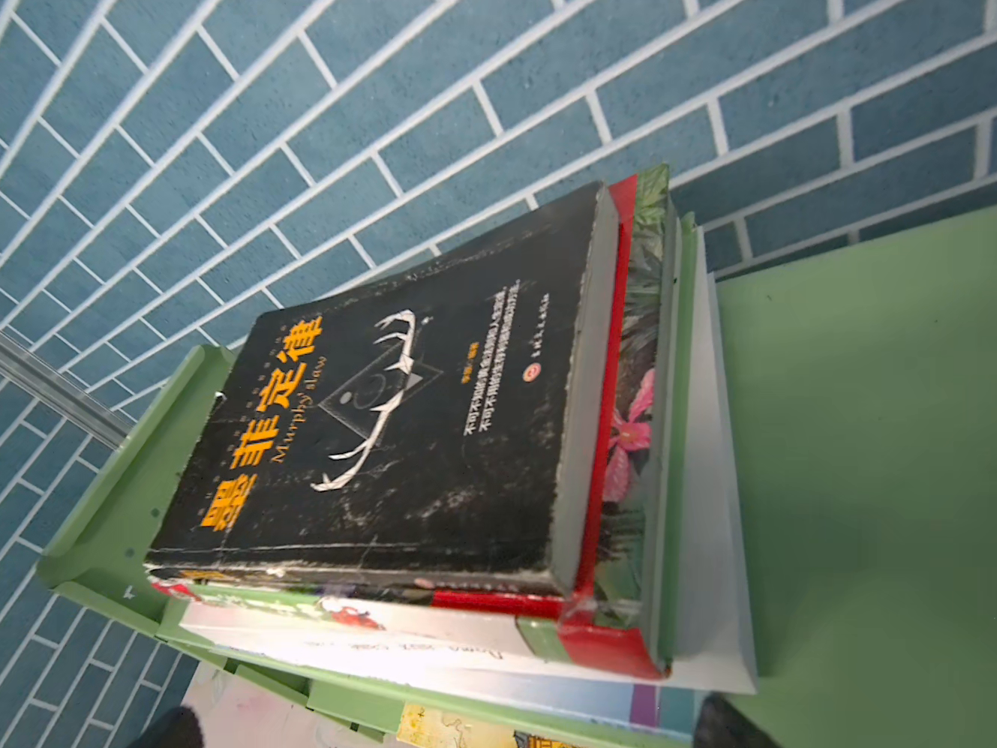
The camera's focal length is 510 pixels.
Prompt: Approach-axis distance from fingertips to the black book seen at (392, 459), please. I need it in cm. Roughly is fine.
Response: 10 cm.

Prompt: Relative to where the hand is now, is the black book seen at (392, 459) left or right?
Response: Left.

